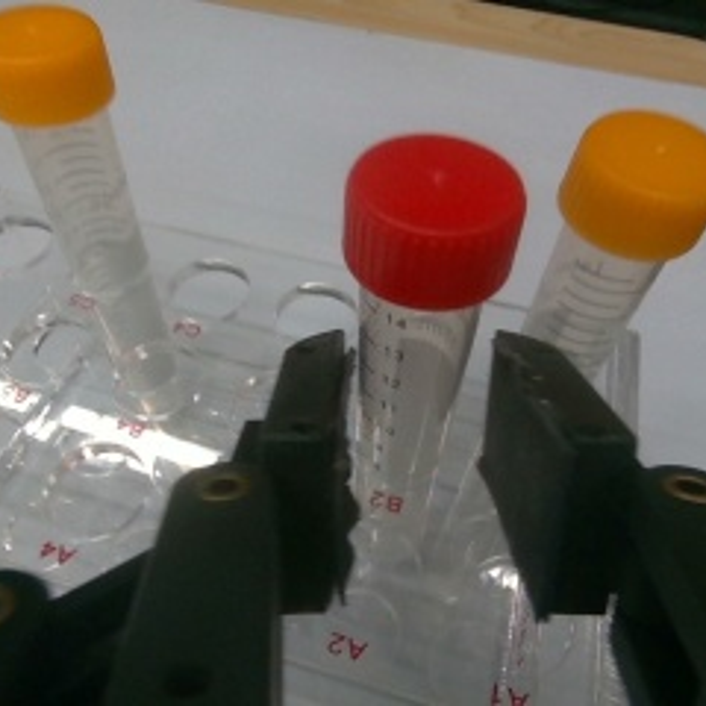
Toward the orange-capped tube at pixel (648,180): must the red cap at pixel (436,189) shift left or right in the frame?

right

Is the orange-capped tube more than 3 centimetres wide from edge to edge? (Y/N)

N.

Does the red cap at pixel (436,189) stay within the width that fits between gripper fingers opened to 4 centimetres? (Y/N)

Y.

